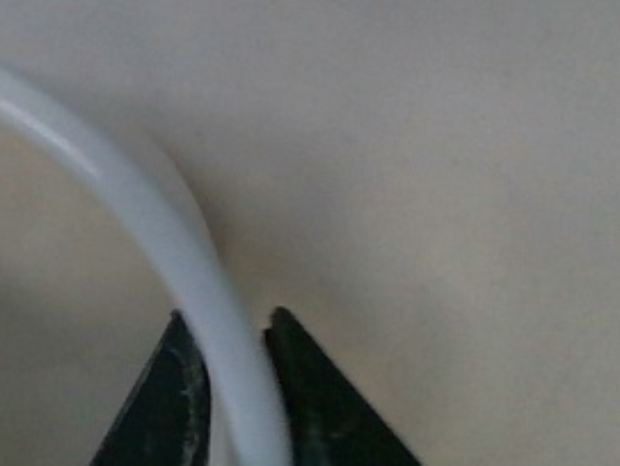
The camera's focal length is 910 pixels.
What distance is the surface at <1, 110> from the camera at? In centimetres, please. 7.3 cm
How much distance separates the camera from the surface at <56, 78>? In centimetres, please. 15.5 cm
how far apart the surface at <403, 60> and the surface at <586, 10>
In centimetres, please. 3.6 cm
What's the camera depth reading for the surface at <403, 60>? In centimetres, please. 16.9 cm
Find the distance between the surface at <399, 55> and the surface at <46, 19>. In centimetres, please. 6.4 cm
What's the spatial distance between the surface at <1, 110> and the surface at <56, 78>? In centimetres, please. 8.6 cm
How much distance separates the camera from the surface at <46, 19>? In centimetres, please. 15.3 cm
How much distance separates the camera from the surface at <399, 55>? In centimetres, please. 16.9 cm
